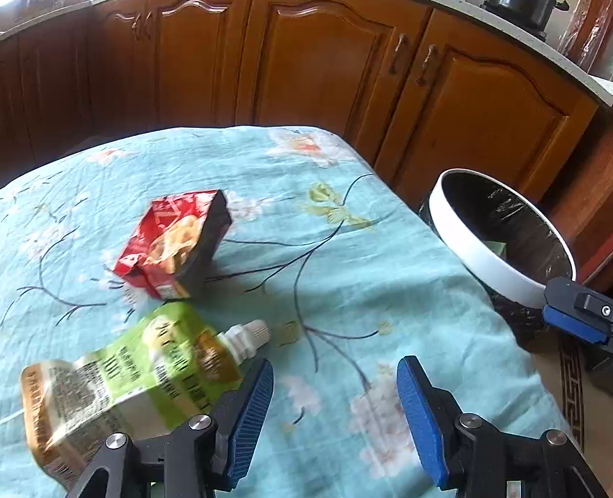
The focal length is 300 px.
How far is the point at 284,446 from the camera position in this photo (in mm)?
152

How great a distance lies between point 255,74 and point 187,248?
818 mm

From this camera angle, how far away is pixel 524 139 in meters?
0.58

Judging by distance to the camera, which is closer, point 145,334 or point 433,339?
point 145,334

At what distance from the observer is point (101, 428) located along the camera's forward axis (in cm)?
11.4

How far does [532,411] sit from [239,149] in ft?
1.30

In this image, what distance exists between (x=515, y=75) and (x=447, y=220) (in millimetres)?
544

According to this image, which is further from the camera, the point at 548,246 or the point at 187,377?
the point at 548,246

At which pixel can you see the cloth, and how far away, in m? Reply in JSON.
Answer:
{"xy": [330, 255], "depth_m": 0.263}

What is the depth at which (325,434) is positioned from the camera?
0.16m

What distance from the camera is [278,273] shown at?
23.9 cm

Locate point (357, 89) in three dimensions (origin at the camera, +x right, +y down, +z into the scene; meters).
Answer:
(0.122, -0.414, 0.710)

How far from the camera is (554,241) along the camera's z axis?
1.007ft

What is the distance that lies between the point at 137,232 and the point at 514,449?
233 millimetres

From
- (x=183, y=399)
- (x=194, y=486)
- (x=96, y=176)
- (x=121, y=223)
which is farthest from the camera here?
(x=96, y=176)

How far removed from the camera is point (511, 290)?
0.779 feet

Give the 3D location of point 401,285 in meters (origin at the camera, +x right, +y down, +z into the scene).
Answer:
(0.080, 0.030, 0.250)

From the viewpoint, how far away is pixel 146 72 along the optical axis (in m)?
0.93
